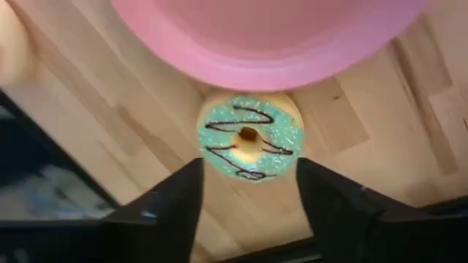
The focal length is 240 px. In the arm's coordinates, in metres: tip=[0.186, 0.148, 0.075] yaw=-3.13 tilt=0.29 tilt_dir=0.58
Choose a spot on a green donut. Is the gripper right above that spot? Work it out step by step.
Green donut: pixel (250, 136)
Going straight down, the gripper lands at: (272, 111)
Offset right in the image ~ -0.016 m
Offset up in the image ~ -0.028 m
Image right, in the arm's axes = (cos(yaw), sin(yaw)) = (cos(-3.13), sin(-3.13)) = (-1.000, -0.012)
Image up, in the arm's axes = (-sin(yaw), cos(yaw)) = (0.012, -1.000)
Move = offset right * image right + offset up * image up = -0.016 * (-1.000, -0.012) + (-0.028) * (0.012, -1.000) = (0.016, 0.028) m
Target = tip + move = (0.186, 0.148) + (0.016, 0.028) = (0.202, 0.176) m
Length of the move = sqrt(0.016**2 + 0.028**2) = 0.032 m
Lined up (within 0.02 m)? 0.032 >= 0.02, so no
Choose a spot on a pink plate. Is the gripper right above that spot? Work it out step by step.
Pink plate: pixel (270, 36)
Going straight down, the gripper lands at: (272, 111)
Offset right in the image ~ -0.006 m
Offset up in the image ~ 0.047 m
Image right, in the arm's axes = (cos(yaw), sin(yaw)) = (cos(-3.13), sin(-3.13)) = (-1.000, -0.012)
Image up, in the arm's axes = (-sin(yaw), cos(yaw)) = (0.012, -1.000)
Move = offset right * image right + offset up * image up = -0.006 * (-1.000, -0.012) + 0.047 * (0.012, -1.000) = (0.007, -0.047) m
Target = tip + move = (0.186, 0.148) + (0.007, -0.047) = (0.193, 0.101) m
Length of the move = sqrt(0.007**2 + (-0.047)**2) = 0.048 m
Lined up (within 0.02 m)? 0.048 >= 0.02, so no
